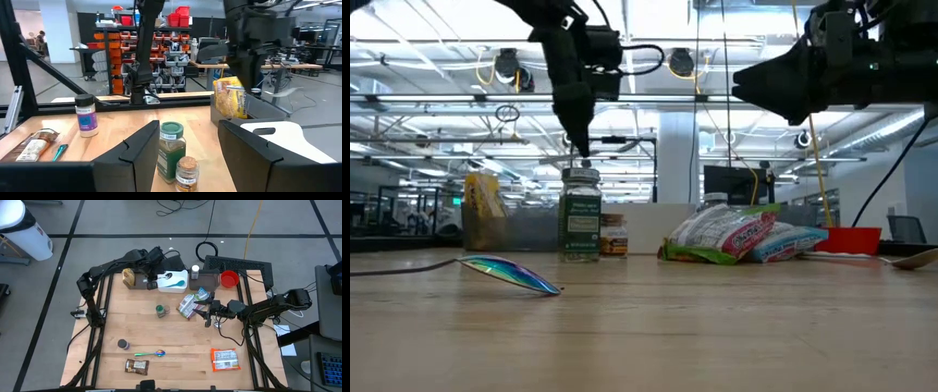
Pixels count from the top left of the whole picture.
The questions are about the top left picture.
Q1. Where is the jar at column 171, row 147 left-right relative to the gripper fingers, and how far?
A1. left by 0.5 inches

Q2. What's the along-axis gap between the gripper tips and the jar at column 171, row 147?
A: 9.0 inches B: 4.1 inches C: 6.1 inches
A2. C

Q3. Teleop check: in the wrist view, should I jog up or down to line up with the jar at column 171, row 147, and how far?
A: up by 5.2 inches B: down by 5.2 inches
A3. B

